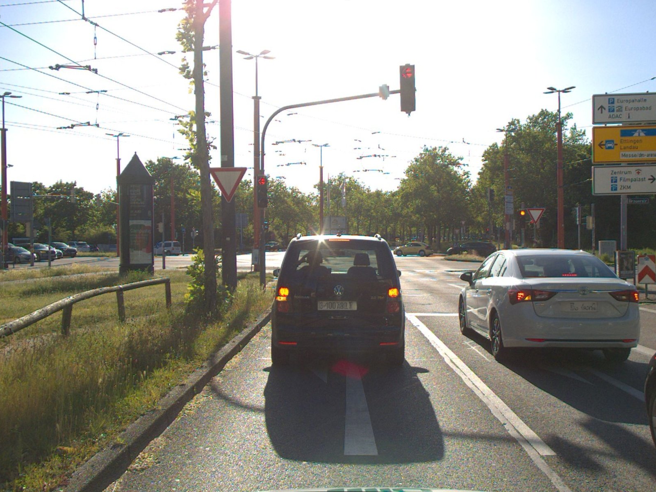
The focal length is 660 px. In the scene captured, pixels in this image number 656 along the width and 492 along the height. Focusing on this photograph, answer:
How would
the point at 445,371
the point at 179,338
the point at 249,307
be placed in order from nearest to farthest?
the point at 445,371 → the point at 179,338 → the point at 249,307

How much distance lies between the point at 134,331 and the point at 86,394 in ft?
9.75

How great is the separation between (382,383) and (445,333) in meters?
4.26

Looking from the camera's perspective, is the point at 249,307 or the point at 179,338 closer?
the point at 179,338

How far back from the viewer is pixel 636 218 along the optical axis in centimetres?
7158

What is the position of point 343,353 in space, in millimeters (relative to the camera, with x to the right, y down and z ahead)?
(215, 1384, 8949)

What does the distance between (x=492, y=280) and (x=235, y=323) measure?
14.3 feet

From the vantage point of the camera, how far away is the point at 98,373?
6146 mm

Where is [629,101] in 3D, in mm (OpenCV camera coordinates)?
(10133, -4626, 21993)

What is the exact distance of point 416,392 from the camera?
6.98 meters

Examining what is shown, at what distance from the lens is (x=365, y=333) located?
7.87 meters

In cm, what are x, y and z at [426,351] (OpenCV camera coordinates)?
(141, 145, 943)

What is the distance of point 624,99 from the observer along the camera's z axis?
72.3ft

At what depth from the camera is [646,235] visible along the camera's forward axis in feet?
224

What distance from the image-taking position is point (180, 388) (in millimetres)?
6416

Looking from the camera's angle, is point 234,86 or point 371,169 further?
point 371,169

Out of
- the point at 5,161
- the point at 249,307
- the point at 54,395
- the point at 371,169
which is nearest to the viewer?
the point at 54,395

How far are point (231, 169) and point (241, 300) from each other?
109 inches

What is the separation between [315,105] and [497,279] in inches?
384

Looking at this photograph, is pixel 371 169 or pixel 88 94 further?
pixel 371 169

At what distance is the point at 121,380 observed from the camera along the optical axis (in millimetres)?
6591

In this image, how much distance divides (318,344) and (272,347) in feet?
6.97

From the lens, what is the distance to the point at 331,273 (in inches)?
385
